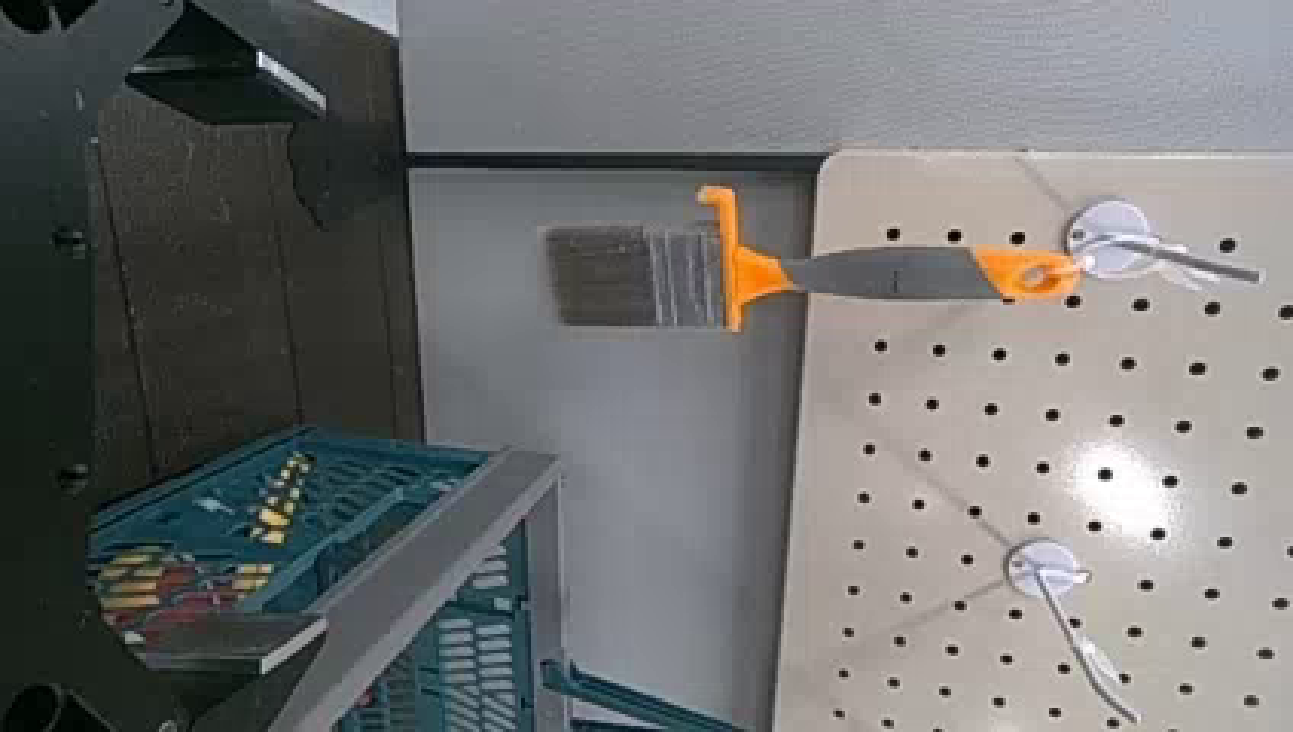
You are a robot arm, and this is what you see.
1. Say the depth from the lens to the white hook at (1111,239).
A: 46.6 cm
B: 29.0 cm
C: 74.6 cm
B
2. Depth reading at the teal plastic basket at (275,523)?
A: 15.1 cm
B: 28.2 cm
B
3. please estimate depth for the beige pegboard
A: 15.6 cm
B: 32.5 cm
B
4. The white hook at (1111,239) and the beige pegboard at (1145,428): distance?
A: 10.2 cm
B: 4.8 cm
A
